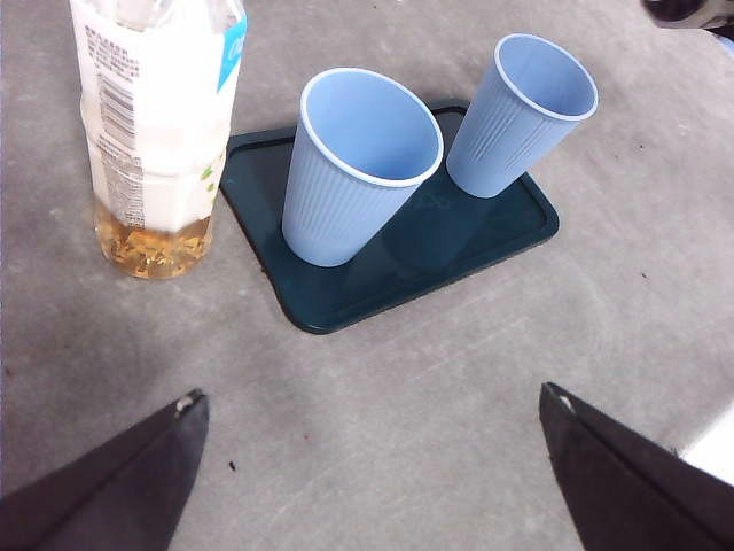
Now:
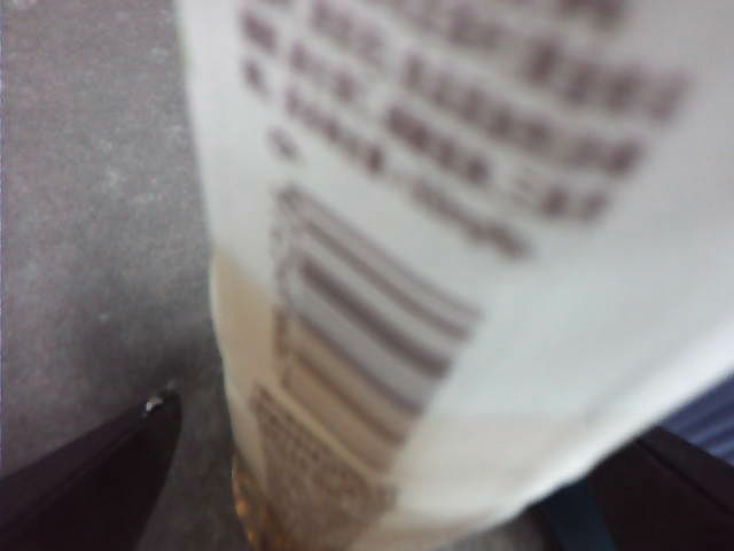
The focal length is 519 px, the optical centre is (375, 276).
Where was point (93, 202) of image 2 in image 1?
out of view
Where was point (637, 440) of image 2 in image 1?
on the gripper
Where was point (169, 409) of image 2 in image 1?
on the gripper
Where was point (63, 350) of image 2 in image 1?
out of view
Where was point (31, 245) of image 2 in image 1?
out of view
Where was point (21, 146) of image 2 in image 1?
out of view
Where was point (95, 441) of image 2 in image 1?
on the gripper
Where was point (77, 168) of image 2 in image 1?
out of view
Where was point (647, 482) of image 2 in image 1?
on the gripper
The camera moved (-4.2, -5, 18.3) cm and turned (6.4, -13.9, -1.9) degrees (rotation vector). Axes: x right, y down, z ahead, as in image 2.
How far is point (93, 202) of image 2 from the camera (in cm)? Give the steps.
Same point in image 1: out of view, so can't triangulate
Depth ~ 22.2 cm
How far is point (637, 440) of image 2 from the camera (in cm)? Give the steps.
Same point in image 1: it moves with the camera, so can't triangulate
Depth ~ 9.4 cm
